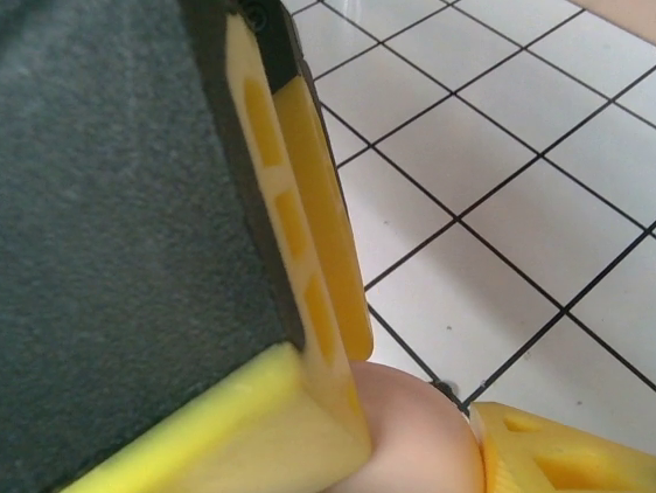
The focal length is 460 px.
does the desk at pixel <527, 152> exceed 20cm in distance from the camera
True or false?
true

Could you work out the distance between the spot at pixel <326, 220> and the desk at pixel <527, 152> in cm?
33.6cm

From the camera's point of view, is the spot at pixel <453, 418> or the spot at pixel <326, 220> farther away?
the spot at pixel <326, 220>

Which one is more distant from the lens: the spot at pixel <648, 136> or the spot at pixel <502, 258>?
the spot at pixel <648, 136>

depth of the spot at pixel <654, 158>
(Unit: cm)
37.3cm

Which is farther from the spot the photo was taken from, the spot at pixel <406, 208> or the spot at pixel <619, 4>?
the spot at pixel <619, 4>

